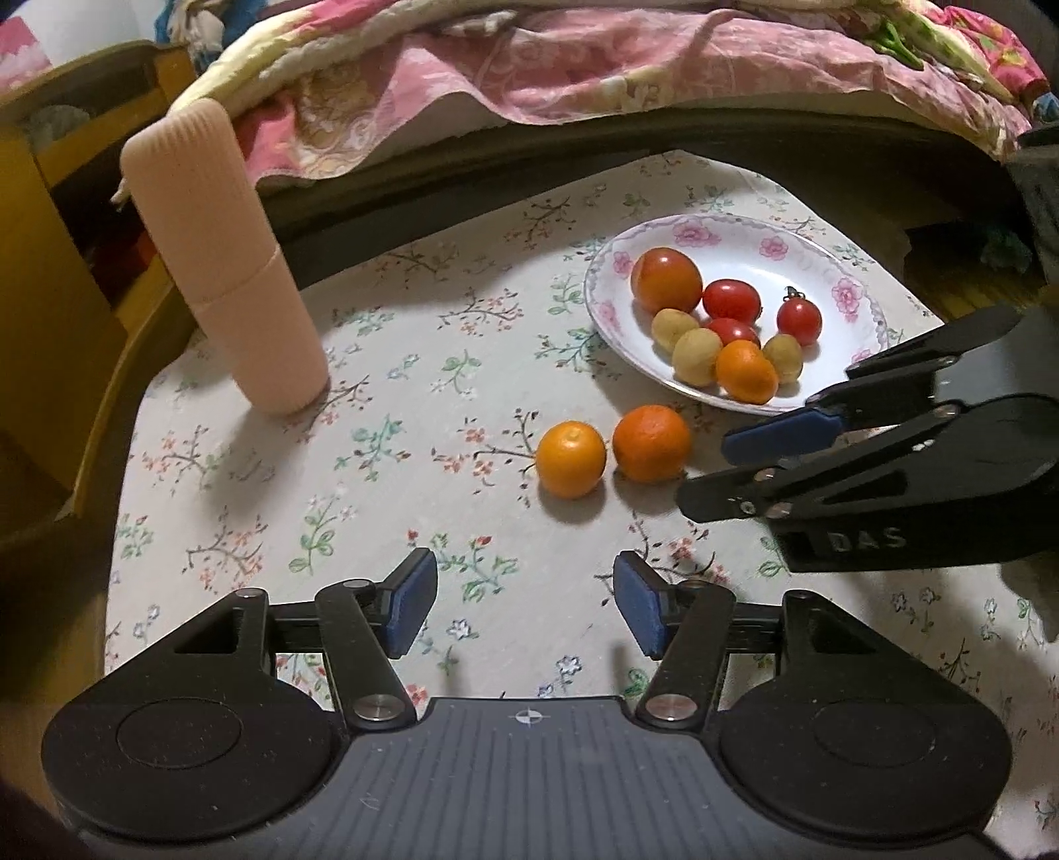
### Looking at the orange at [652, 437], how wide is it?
about 0.036 meters

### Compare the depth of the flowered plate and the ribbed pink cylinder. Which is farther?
the flowered plate

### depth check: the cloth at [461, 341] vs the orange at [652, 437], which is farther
the cloth

